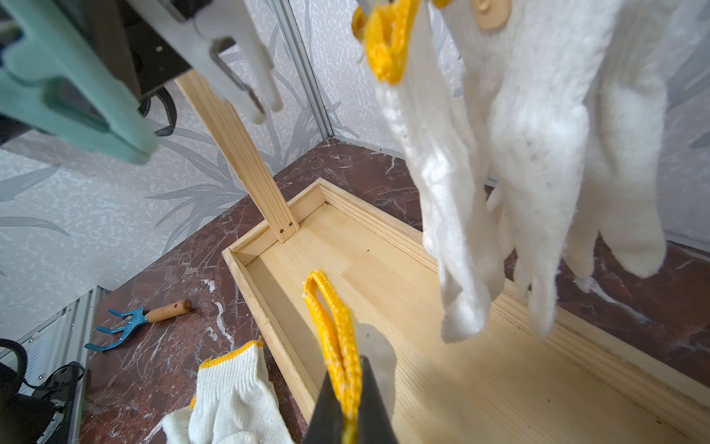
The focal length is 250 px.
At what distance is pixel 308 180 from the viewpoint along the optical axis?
64.0 centimetres

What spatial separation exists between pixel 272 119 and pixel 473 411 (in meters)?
0.734

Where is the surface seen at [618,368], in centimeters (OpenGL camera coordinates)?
(22.5, -11.2, -20.6)

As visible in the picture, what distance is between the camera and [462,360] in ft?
0.892

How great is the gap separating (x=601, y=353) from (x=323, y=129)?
0.762 metres

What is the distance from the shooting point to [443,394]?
0.257 meters

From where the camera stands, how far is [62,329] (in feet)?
1.763

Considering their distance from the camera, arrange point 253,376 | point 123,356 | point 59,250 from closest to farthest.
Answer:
point 253,376 → point 123,356 → point 59,250

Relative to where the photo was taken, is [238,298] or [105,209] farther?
[105,209]

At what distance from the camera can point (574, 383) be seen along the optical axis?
0.762 feet

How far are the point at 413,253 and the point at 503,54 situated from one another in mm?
287

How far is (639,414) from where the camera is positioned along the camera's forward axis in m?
0.208

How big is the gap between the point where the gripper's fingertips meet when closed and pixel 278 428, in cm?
24.9

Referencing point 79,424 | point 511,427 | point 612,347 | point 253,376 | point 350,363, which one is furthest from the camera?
point 79,424

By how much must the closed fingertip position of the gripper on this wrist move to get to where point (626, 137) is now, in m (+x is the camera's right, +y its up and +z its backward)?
(0.119, 0.085, -0.012)

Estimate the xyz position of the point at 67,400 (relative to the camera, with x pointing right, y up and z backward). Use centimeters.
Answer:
(-44.6, -26.4, -39.8)

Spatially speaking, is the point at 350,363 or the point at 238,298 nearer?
the point at 350,363

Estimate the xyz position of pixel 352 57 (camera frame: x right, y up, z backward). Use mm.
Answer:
(13, 348, -561)

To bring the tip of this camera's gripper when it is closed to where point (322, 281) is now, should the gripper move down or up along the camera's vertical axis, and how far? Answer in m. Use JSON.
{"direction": "up", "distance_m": 0.026}

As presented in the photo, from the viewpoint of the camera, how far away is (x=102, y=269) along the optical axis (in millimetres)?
609

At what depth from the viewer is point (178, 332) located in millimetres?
432

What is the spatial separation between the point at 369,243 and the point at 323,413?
14.20 inches

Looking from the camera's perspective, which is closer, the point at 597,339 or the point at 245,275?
the point at 597,339

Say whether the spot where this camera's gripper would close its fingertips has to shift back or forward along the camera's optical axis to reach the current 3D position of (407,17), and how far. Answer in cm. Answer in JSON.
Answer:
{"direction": "back", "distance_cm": 2.4}

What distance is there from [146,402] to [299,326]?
0.247m

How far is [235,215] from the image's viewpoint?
63.4 centimetres

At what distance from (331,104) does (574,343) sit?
0.707 metres
